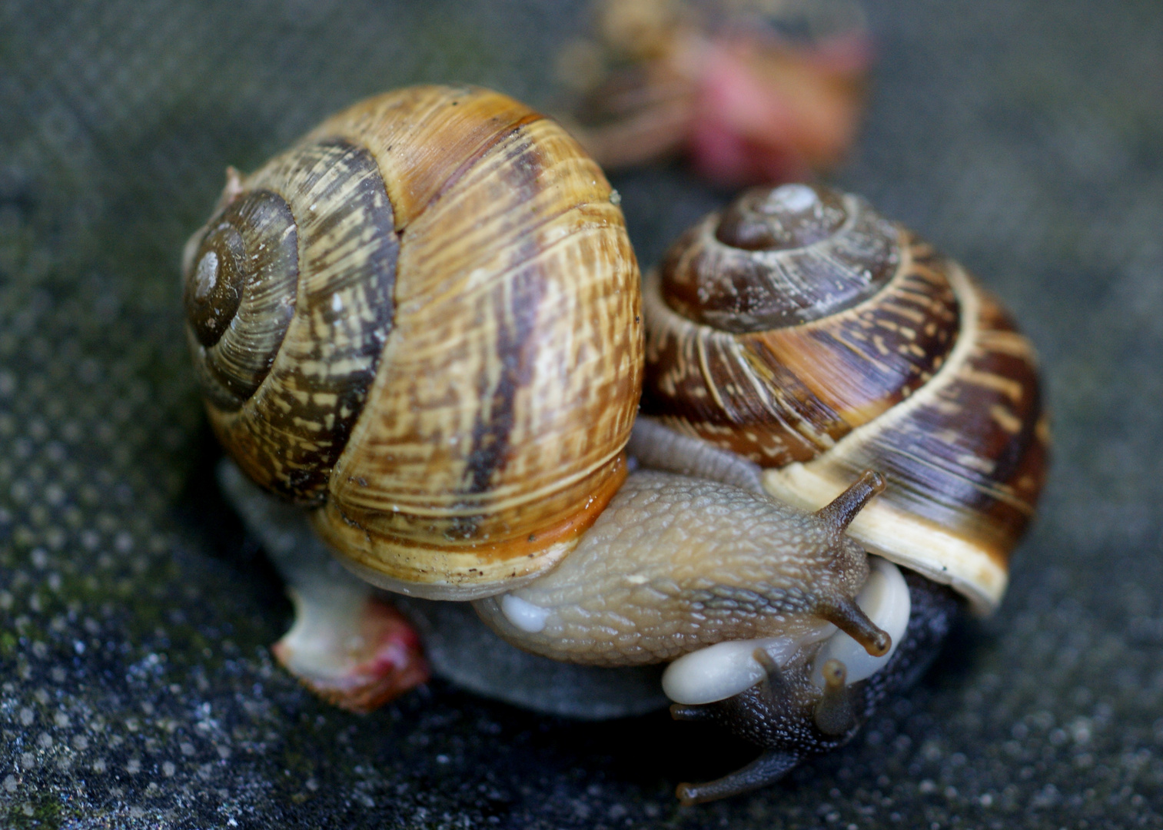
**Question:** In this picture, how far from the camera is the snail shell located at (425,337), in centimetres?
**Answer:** 4.6

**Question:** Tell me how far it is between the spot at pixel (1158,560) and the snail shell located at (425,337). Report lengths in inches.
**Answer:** 1.7

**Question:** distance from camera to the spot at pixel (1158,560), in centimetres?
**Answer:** 6.5

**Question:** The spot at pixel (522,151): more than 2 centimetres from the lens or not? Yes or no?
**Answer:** yes

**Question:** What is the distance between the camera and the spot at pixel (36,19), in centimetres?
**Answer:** 6.2

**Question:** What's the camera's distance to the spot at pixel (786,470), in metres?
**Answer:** 0.053

